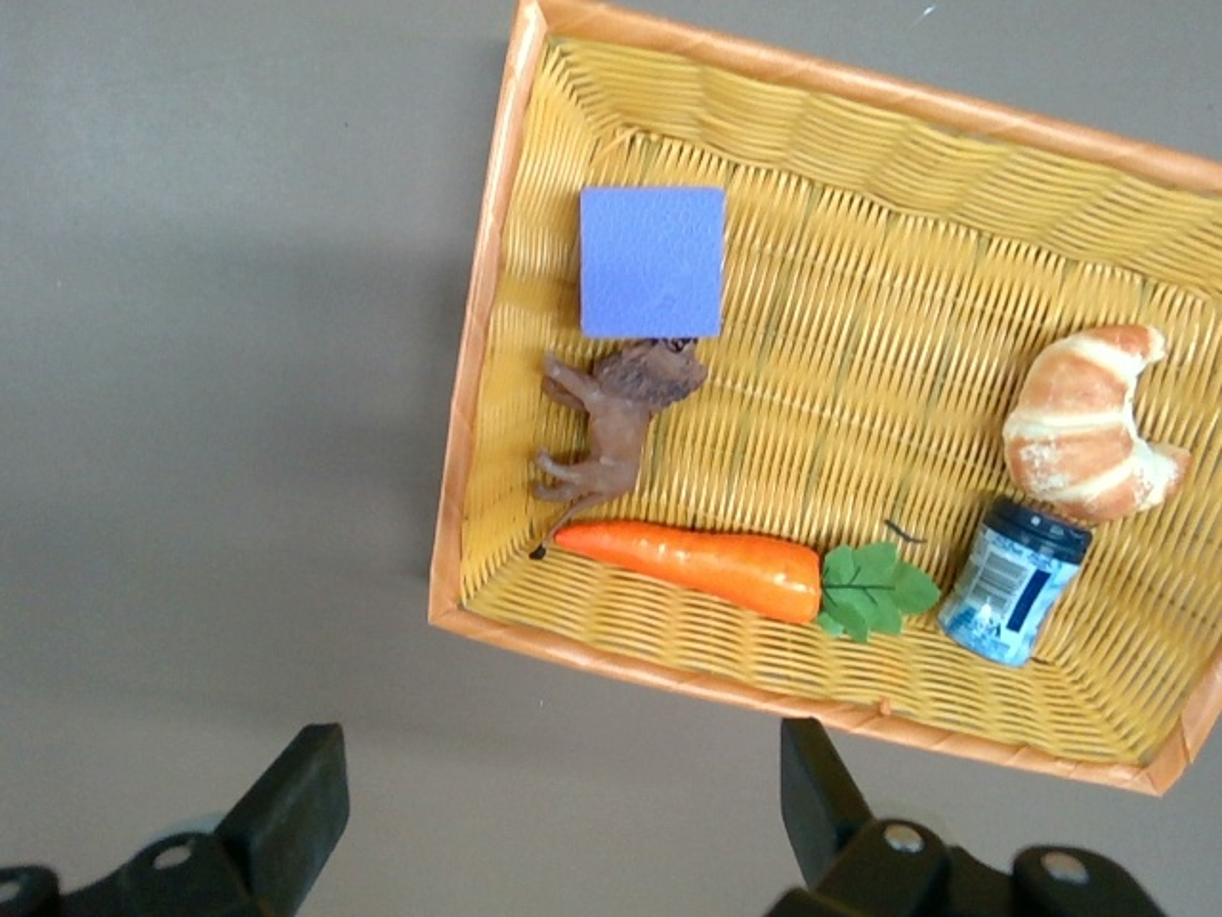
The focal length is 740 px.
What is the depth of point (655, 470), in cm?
39.8
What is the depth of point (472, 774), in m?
0.452
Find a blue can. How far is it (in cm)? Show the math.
Position in the image: (1016, 579)
Edges: (979, 656), (1044, 515)
Apparent span = √((1044 - 979)² + (656 - 515)²) = 155 px
Actual span ≈ 7.7 cm
Distance = focal length × actual span / apparent span = 740 × 7.7 / 155 = 36.8 cm
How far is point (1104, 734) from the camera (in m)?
0.390
